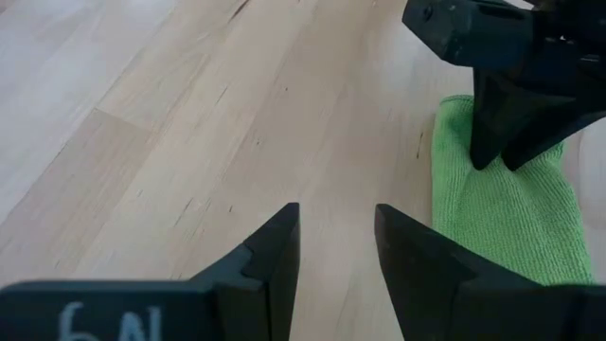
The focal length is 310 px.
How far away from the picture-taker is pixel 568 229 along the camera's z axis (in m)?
0.198

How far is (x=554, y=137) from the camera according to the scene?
180 mm

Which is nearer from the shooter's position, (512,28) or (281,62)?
(512,28)

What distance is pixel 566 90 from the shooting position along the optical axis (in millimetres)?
153

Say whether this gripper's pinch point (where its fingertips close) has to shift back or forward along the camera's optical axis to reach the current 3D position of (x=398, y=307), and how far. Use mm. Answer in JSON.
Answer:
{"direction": "back", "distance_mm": 24}

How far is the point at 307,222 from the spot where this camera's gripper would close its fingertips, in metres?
0.077

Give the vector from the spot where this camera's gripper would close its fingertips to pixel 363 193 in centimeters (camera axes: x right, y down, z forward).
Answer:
(2.8, -0.4, 8.7)

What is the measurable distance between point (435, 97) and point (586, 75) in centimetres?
9.5

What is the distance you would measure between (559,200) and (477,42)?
0.144 m

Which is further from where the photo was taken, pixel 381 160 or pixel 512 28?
pixel 381 160

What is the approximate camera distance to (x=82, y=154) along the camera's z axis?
179mm

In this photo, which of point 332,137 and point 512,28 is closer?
point 512,28

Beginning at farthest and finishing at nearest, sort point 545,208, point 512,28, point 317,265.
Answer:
point 545,208 → point 317,265 → point 512,28

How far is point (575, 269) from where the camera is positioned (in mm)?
190

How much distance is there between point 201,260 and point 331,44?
181mm

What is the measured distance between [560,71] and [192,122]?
201 mm

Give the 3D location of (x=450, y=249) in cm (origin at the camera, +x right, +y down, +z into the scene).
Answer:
(3.4, 1.8, 7.0)

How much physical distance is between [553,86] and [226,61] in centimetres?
19.4

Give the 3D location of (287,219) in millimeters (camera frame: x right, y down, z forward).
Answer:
(-4, 14, 90)

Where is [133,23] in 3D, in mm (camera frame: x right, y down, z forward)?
(-120, -105, 217)

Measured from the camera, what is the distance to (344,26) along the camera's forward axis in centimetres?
24.6

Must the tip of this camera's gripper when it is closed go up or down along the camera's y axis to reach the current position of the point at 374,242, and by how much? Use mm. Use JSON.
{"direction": "down", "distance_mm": 25}

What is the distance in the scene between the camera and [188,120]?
19.7cm

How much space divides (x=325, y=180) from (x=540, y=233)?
14.3 centimetres

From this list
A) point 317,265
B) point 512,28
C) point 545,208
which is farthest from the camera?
point 545,208

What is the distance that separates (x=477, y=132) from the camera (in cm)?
20.0

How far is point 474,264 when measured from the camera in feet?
0.208
